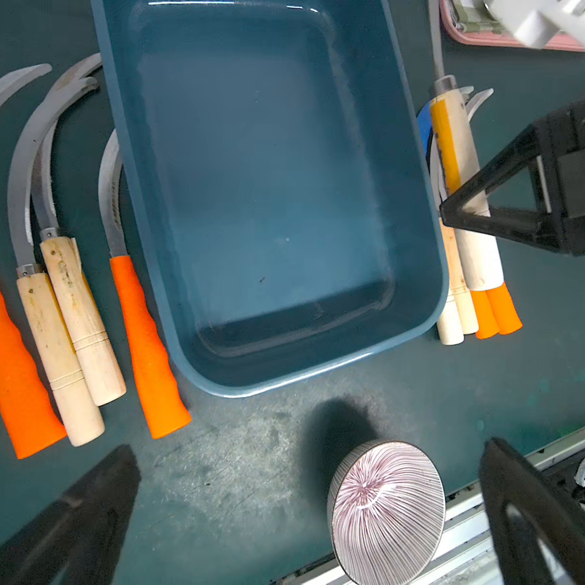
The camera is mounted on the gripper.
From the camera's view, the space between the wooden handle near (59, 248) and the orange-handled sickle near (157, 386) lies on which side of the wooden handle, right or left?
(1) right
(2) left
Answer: (1) right
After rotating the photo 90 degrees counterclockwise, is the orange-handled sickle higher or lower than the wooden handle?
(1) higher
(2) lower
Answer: (1) higher
